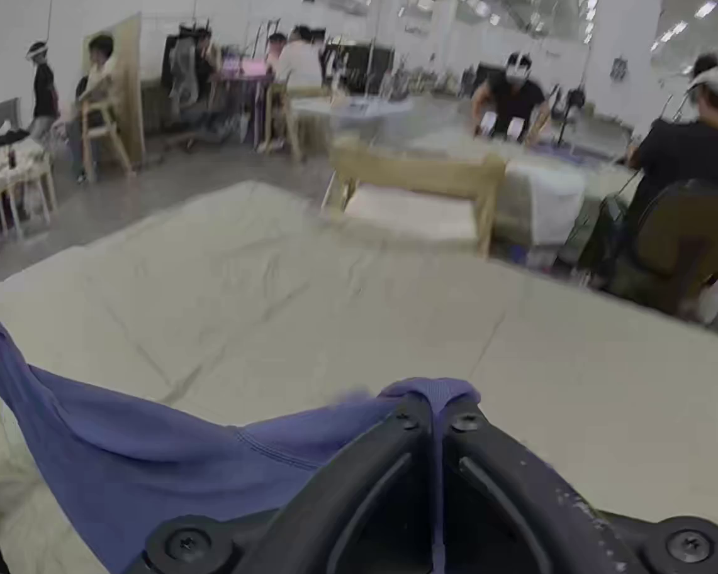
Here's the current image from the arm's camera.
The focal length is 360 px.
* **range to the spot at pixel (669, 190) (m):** 0.809
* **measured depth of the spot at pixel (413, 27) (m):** 5.631
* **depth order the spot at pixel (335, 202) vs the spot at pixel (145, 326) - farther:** spot at pixel (335, 202)
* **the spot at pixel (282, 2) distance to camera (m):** 4.873
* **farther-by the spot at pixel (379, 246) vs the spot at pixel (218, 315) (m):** 0.250
